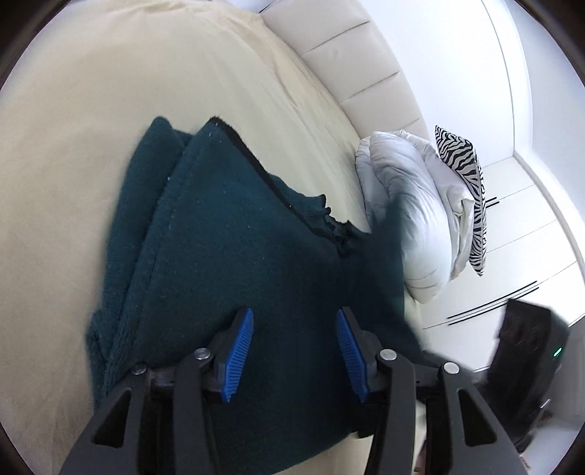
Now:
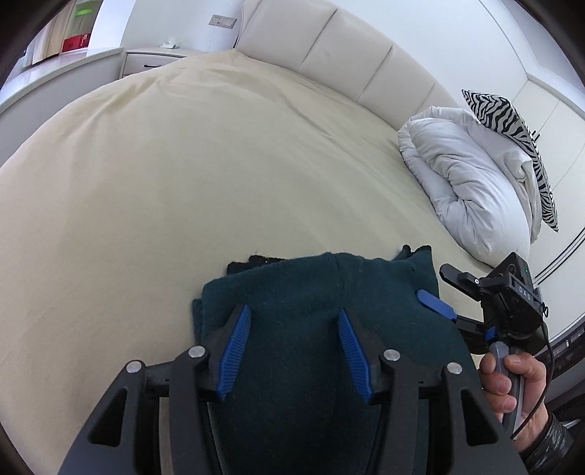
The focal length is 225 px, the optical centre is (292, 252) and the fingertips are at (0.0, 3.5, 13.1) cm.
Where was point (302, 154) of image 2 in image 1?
[268, 102]
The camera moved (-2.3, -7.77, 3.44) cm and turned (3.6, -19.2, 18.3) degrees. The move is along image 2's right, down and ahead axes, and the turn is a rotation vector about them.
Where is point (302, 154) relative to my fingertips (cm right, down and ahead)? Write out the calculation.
In image 1: (268, 102)
Lens distortion: too large to triangulate
Depth ≈ 29.6 cm
Right of the camera ≈ 1.5 cm
Down from the camera ≈ -14.0 cm
Offset = (right, down, depth) - fingertips = (1.5, -14.0, 29.6) - (0.0, 3.5, 13.1) = (1.5, -17.5, 16.5) cm
Would the fingertips close on that exact spot? no
